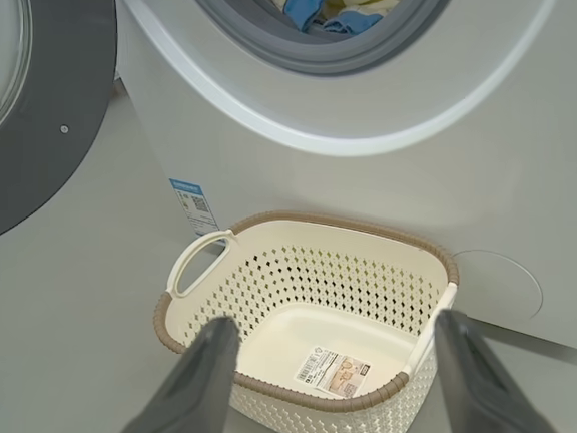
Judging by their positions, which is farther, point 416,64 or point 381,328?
point 381,328

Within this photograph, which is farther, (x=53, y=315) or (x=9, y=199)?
(x=53, y=315)

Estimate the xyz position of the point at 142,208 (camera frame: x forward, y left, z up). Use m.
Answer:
(1.045, 0.291, 0.012)

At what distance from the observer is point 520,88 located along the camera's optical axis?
1.288 feet

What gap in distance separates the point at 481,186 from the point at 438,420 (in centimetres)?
25.8

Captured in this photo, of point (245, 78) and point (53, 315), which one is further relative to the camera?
point (53, 315)

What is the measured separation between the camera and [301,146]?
1.900ft

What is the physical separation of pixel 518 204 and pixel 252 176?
335 millimetres

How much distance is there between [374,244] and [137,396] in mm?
369

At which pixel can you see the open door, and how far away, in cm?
(78, 104), 58.0 cm

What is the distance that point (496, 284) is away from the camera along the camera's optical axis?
52.1cm

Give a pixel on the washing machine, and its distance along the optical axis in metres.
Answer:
(498,155), 0.435 metres

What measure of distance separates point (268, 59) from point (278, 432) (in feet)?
1.314

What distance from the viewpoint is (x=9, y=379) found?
2.396 ft

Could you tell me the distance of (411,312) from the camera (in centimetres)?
58.7

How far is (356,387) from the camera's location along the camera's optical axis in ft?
1.859

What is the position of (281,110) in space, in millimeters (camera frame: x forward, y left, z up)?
(589, 6, 117)

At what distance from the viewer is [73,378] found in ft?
2.302

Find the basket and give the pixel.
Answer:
(300, 392)

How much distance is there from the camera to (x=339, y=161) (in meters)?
0.553
